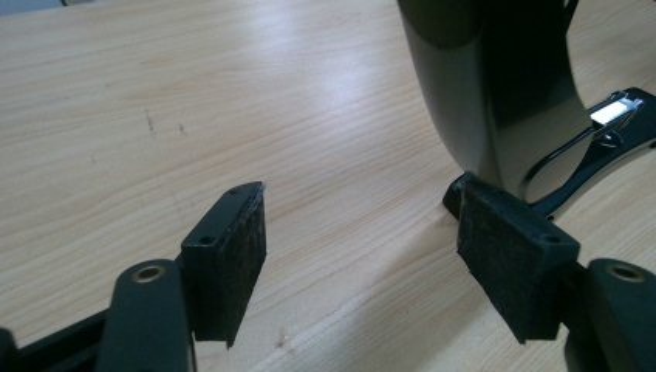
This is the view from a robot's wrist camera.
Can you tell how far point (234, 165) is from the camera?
23.7 centimeters.
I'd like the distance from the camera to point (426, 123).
27.4 centimeters.
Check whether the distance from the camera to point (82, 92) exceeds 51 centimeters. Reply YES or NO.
NO.
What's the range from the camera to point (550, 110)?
10.2 centimeters.
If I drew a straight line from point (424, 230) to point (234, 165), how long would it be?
13.6 centimeters.
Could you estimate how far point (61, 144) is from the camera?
24.6 centimeters.
